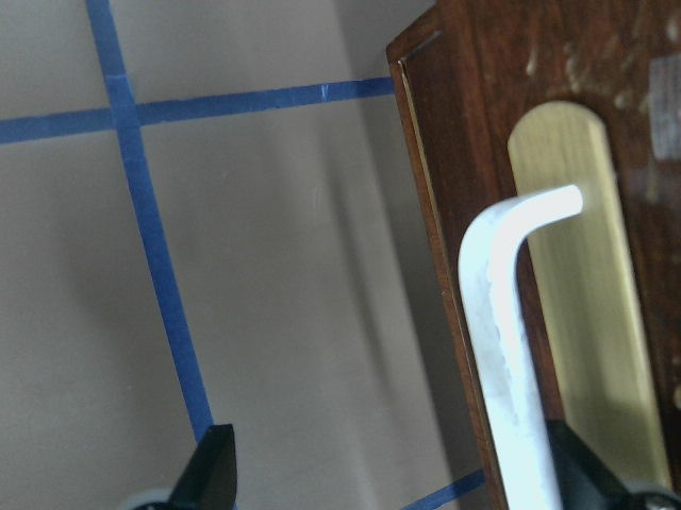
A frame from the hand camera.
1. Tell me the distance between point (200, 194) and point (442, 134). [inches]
4.8
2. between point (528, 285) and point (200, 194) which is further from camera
point (200, 194)
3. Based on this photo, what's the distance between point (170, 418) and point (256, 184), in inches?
4.8
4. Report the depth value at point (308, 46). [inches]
10.3
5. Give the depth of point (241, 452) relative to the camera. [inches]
9.8
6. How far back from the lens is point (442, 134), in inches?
9.5
